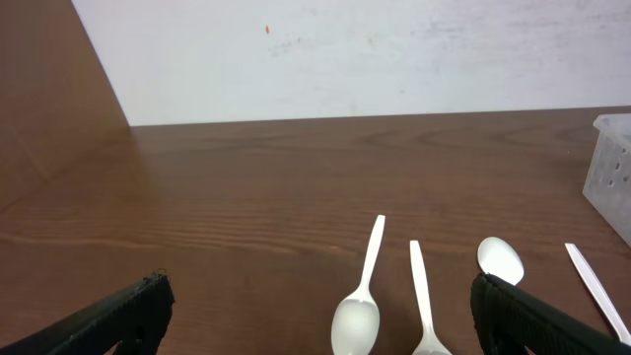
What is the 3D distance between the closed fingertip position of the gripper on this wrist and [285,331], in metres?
0.197

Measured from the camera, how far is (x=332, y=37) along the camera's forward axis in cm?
54.1

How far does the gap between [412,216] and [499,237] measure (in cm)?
8.9

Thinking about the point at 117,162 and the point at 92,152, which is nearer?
the point at 117,162

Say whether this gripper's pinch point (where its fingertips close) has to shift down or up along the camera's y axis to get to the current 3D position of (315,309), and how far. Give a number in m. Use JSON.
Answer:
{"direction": "down", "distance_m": 0.081}

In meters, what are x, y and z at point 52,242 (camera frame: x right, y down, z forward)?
(-0.338, 0.081, 0.403)

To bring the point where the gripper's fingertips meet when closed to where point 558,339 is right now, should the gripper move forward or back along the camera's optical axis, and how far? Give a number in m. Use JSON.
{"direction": "back", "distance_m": 0.035}

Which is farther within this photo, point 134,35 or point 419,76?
point 134,35

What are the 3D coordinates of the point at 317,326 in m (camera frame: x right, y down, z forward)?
(0.000, 0.124, 0.266)

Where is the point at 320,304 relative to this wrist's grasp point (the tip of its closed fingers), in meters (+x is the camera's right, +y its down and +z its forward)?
(0.004, 0.078, 0.188)

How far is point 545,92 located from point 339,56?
1.157 ft

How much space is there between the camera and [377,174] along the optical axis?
0.445m

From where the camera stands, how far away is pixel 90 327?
0.214 feet

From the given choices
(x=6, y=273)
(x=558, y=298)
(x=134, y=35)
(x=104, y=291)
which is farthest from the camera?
(x=134, y=35)

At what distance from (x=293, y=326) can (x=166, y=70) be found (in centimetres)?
56.7

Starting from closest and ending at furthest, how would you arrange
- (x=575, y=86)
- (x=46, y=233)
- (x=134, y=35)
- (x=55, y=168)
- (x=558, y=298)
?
(x=558, y=298), (x=46, y=233), (x=575, y=86), (x=55, y=168), (x=134, y=35)

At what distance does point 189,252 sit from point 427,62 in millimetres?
467

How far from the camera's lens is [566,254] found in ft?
0.970

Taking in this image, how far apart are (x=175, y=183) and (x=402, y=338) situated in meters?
0.390

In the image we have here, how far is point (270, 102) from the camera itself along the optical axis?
62.7 cm

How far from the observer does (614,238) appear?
305mm

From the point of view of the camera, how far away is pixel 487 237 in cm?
32.6

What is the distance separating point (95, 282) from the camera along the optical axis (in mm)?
336

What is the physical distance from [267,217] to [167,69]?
0.423 metres

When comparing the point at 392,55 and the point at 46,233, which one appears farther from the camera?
the point at 392,55

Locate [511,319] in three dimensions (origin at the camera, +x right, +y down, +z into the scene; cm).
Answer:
(4.5, 3.3, 7.5)

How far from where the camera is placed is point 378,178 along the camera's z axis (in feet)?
1.429
